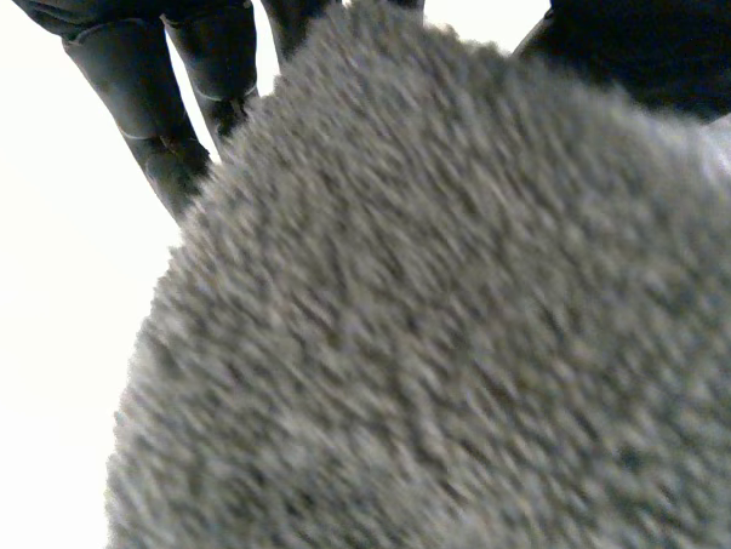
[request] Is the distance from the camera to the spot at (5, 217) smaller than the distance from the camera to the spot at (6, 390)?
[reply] nope
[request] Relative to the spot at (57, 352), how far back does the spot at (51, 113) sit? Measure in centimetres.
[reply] 9.8 cm
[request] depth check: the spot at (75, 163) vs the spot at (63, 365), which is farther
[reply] the spot at (75, 163)
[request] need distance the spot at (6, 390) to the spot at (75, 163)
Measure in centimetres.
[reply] 28.9 cm
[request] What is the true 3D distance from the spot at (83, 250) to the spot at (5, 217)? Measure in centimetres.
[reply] 8.4 cm
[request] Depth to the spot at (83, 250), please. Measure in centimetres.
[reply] 58.6 cm
